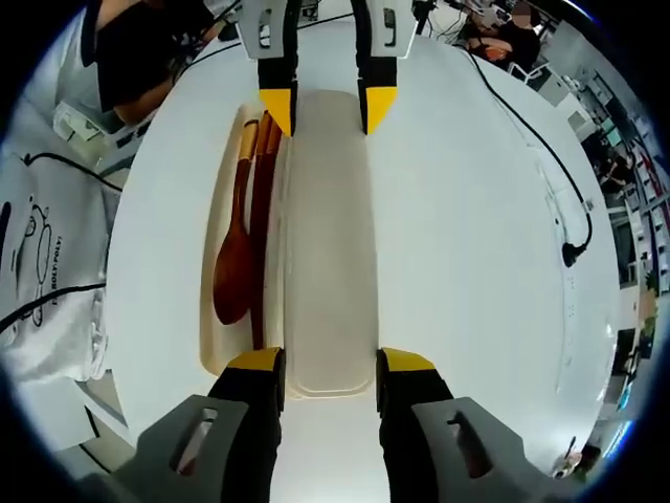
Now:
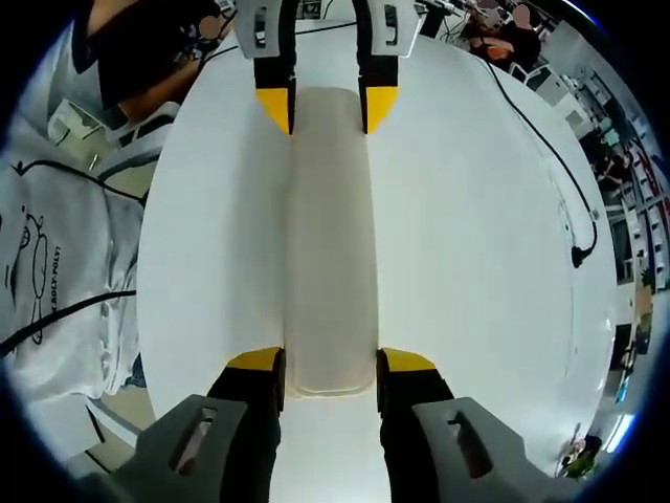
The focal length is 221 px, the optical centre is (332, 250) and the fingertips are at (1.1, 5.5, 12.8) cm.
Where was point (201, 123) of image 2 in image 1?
[182, 123]
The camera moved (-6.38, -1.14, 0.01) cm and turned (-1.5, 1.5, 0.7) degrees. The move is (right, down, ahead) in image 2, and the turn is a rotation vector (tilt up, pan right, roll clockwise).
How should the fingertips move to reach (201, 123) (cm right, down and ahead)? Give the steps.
In image 1: (182, 123)
Lens distortion: too large to triangulate
Depth ≈ 18.6 cm
Right of the camera ≈ -14.8 cm
Down from the camera ≈ -14.4 cm
From the fingertips = (right, down, depth) - fingertips = (-14.8, -14.4, 18.6) - (1.1, 5.5, 12.8) = (-15.9, -19.9, 5.8) cm
Is that point where the fingertips would close? no
